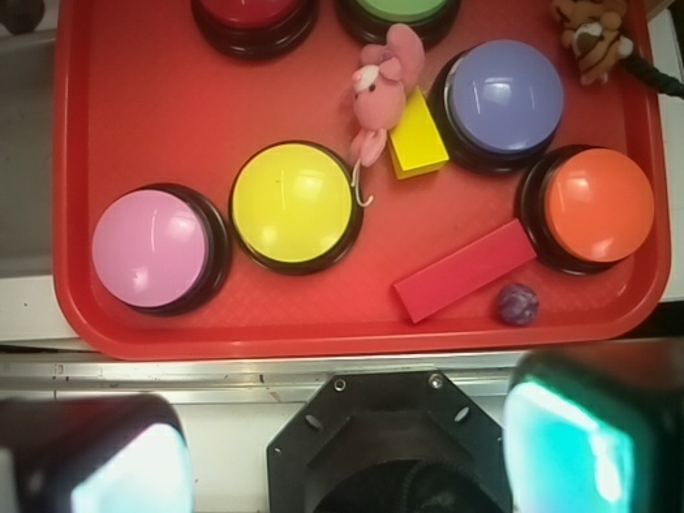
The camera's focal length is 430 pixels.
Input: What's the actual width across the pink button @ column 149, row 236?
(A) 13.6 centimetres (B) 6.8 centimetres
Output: B
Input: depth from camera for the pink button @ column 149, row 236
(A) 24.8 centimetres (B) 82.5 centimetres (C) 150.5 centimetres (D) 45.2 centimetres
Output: A
